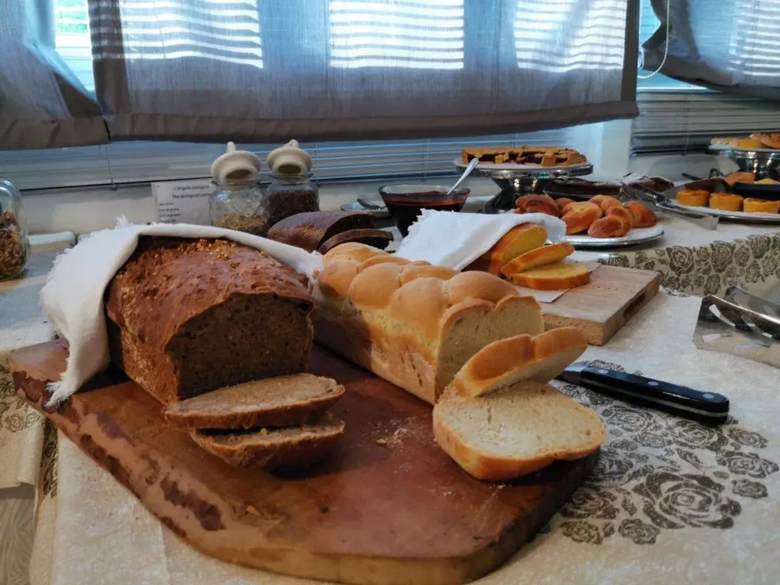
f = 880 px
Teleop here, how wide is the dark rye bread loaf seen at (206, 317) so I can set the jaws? 109 mm
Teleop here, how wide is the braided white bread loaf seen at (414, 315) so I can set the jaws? 96 mm
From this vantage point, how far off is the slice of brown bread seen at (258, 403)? 580 mm
